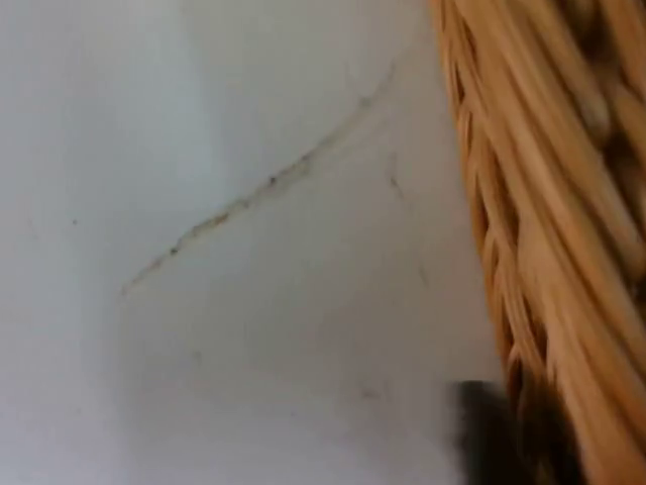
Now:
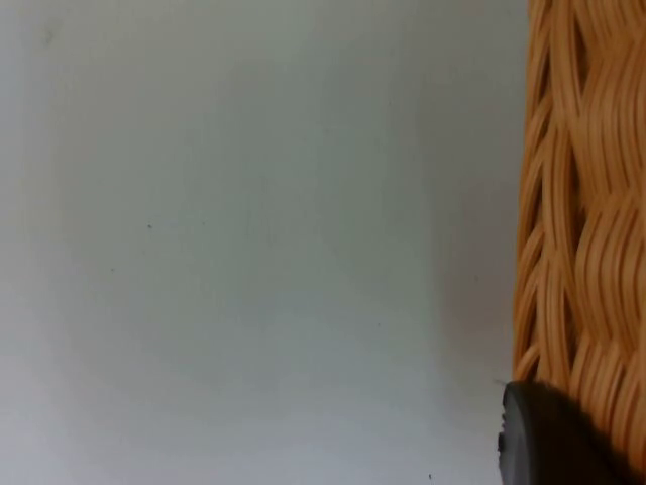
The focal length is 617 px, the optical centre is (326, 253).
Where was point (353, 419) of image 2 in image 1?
out of view
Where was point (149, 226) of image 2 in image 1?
out of view
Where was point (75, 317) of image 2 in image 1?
out of view
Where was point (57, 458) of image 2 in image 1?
out of view
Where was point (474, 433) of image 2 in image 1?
out of view
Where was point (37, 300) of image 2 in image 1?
out of view
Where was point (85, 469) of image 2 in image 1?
out of view
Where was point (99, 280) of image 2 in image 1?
out of view
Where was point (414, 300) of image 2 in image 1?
out of view
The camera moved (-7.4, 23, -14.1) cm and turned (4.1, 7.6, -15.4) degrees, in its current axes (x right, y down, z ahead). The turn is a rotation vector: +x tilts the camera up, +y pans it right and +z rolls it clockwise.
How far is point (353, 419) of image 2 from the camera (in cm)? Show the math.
Match in image 1: out of view, so can't triangulate
Estimated depth ~ 25.5 cm
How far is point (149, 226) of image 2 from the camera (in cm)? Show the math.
Match in image 1: out of view, so can't triangulate
Estimated depth ~ 22.2 cm
